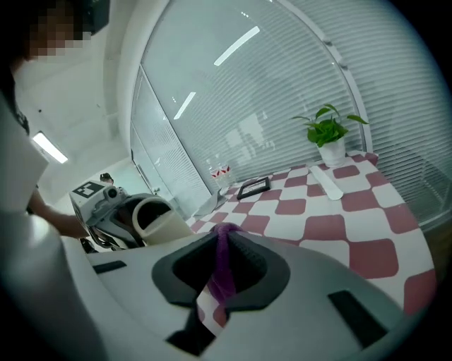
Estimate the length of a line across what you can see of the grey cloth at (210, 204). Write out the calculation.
Physical size: about 20.0 cm
Opposite edges: (193, 217), (222, 196)
Apparent size = sqrt((222 - 193)^2 + (217 - 196)^2) = 36 px
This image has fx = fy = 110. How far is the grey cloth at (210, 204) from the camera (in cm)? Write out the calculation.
Depth = focal length * physical size / apparent size = 110 * 20.0 / 36 = 61.1 cm
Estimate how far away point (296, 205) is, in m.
0.26
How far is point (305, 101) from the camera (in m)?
0.32
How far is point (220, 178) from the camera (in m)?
0.68
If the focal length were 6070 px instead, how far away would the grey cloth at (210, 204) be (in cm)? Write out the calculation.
Depth = focal length * physical size / apparent size = 6070 * 20.0 / 36 = 3372.2 cm
